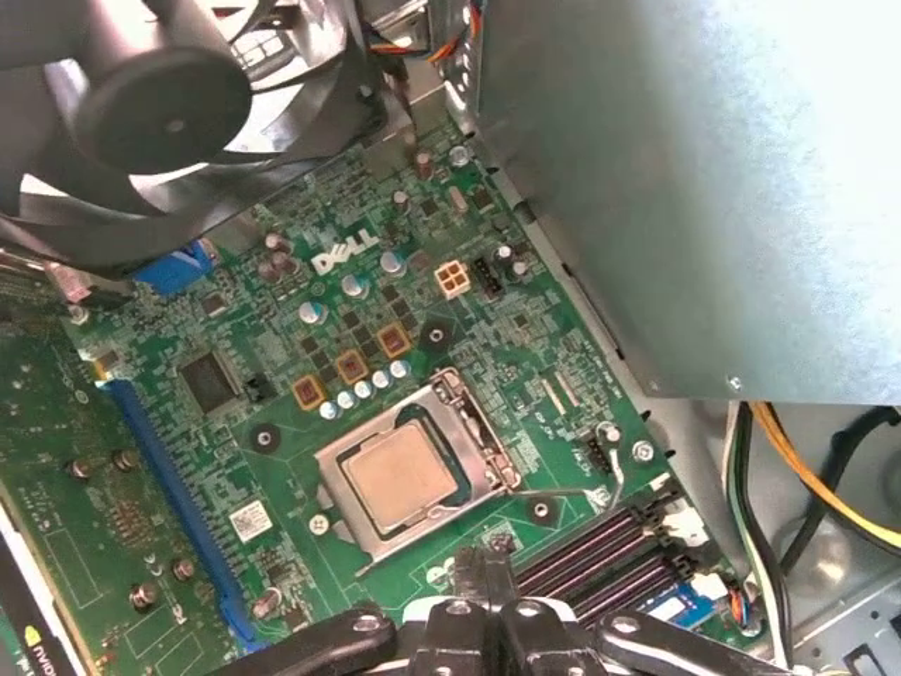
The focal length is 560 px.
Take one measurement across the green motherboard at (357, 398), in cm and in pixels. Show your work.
True span ≈ 17.9 cm
Opposite edges: (41, 560), (564, 294)
Apparent span = sqrt((564 - 41)^2 + (560 - 294)^2) = 587 px
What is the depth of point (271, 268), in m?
0.202
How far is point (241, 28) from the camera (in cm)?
11.6
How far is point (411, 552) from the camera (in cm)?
20.4
